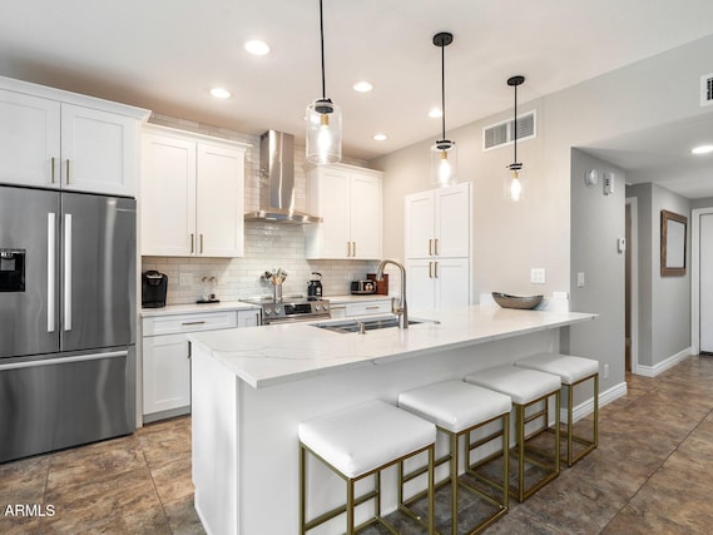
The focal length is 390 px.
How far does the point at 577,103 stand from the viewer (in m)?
3.08

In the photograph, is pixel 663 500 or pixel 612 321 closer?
pixel 663 500

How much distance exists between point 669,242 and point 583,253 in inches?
104

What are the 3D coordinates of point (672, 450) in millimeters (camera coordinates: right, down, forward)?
(2177, 1260, 2657)

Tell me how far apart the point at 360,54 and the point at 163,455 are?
3.02 m

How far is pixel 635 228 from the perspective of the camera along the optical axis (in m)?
4.65

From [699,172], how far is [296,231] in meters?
4.34

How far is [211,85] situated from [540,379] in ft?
10.5

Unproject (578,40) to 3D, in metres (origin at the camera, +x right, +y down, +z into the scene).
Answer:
(1.42, -1.45, 2.49)

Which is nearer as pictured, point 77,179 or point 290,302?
point 77,179

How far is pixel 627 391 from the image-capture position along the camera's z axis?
12.6 feet

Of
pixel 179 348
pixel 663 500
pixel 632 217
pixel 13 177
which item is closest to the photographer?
pixel 663 500

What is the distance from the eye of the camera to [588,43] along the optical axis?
98.9 inches

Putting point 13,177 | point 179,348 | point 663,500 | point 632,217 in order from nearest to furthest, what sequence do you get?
point 663,500 < point 13,177 < point 179,348 < point 632,217

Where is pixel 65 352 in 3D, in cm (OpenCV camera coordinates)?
(-199, 58, 274)

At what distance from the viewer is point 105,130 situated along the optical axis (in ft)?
9.66

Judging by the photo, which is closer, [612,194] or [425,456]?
[425,456]

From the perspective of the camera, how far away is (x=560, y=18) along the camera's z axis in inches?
89.4

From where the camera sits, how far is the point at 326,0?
2.16m

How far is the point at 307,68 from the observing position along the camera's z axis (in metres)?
2.89

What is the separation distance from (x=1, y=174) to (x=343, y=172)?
306cm

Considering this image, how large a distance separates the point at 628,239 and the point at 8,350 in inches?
237

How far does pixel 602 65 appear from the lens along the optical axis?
279cm
